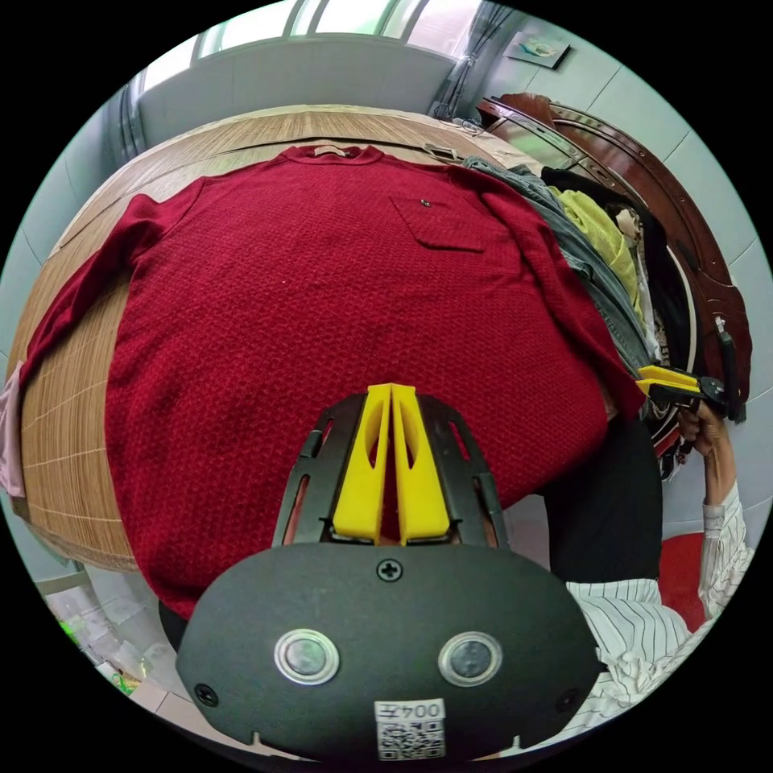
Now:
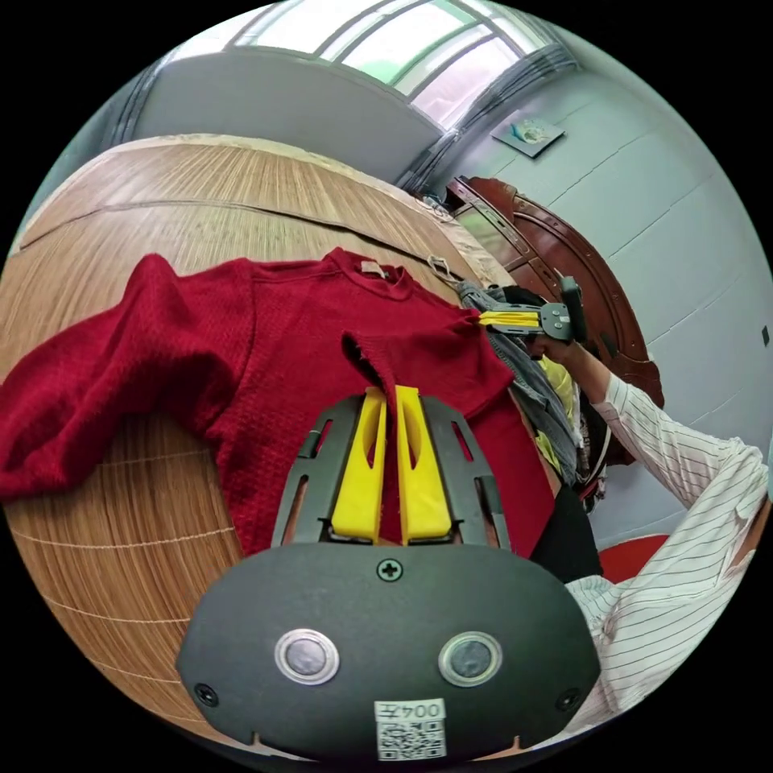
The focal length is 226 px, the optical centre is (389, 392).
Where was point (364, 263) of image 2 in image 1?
[318, 149]
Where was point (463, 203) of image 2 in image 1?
[497, 118]
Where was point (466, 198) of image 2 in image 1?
[498, 113]
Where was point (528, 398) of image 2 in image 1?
[561, 261]
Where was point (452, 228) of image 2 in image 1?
[486, 140]
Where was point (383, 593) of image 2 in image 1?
on the gripper
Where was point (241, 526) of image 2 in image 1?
[126, 315]
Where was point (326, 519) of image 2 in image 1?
on the gripper
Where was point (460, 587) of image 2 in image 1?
on the gripper
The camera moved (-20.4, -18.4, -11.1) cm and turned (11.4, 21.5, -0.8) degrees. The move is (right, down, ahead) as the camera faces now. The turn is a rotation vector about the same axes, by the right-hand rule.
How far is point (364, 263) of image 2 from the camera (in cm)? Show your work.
In image 1: (318, 149)
Lens distortion: too large to triangulate
Depth ≈ 41.7 cm
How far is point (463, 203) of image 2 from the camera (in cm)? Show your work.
In image 1: (497, 118)
Lens distortion: too large to triangulate
Depth ≈ 145.7 cm
